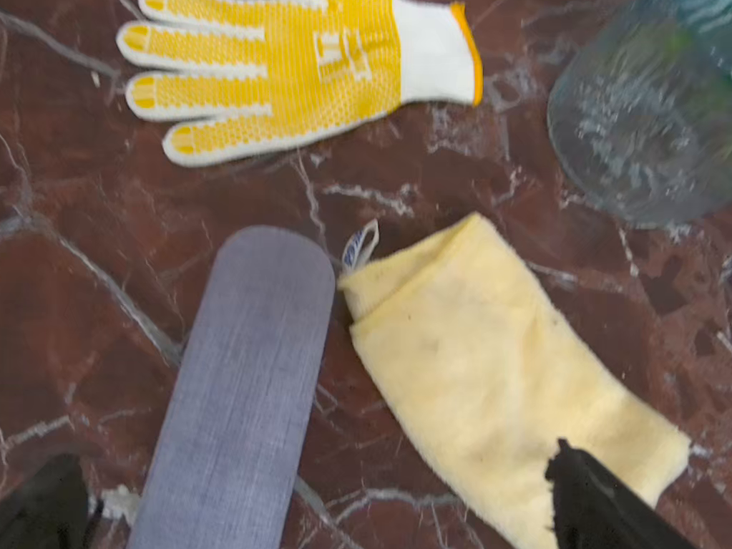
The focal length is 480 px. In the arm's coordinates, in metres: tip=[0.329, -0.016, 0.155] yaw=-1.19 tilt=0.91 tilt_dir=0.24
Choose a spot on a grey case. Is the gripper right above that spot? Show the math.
Grey case: pixel (227, 410)
Where the gripper would land: (270, 458)
Offset right in the picture ~ -0.018 m
Offset up in the picture ~ 0.017 m
Picture right, in the arm's axes = (cos(yaw), sin(yaw)) = (cos(-1.19), sin(-1.19)) = (0.372, -0.928)
Picture up, in the arm's axes = (-sin(yaw), cos(yaw)) = (0.928, 0.372)
Move = offset right * picture right + offset up * picture up = -0.018 * (0.372, -0.928) + 0.017 * (0.928, 0.372) = (0.009, 0.023) m
Target = tip + move = (0.329, -0.016) + (0.009, 0.023) = (0.338, 0.007) m
Distance to move = sqrt(0.009**2 + 0.023**2) = 0.025 m
Lined up (within 0.02 m)? 0.025 >= 0.02, so no
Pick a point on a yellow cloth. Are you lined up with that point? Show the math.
Yellow cloth: pixel (488, 357)
Where the gripper would land: (270, 458)
Offset right in the picture ~ 0.103 m
Offset up in the picture ~ 0.040 m
Picture right, in the arm's axes = (cos(yaw), sin(yaw)) = (cos(-1.19), sin(-1.19)) = (0.372, -0.928)
Picture up, in the arm's axes = (-sin(yaw), cos(yaw)) = (0.928, 0.372)
Move = offset right * picture right + offset up * picture up = 0.103 * (0.372, -0.928) + 0.040 * (0.928, 0.372) = (0.075, -0.081) m
Target = tip + move = (0.329, -0.016) + (0.075, -0.081) = (0.404, -0.097) m
Distance to move = sqrt(0.075**2 + (-0.081)**2) = 0.110 m
Lined up (within 0.02 m)? 0.110 >= 0.02, so no
